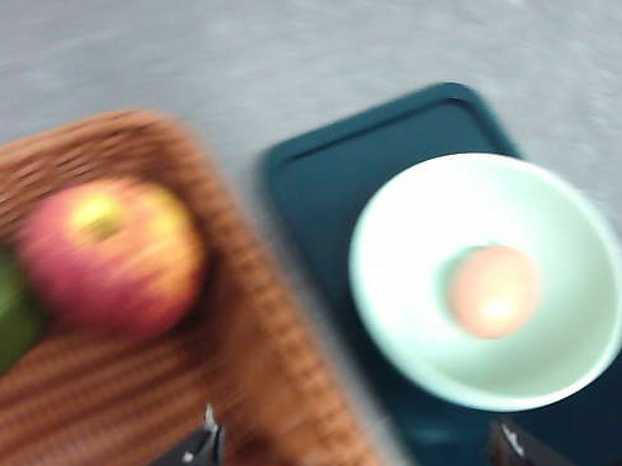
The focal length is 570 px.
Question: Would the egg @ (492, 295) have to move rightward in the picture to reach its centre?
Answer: no

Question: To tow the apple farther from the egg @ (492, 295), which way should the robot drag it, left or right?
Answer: left

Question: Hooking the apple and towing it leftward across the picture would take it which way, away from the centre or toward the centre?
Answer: away from the centre

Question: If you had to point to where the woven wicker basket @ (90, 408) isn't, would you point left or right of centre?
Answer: right

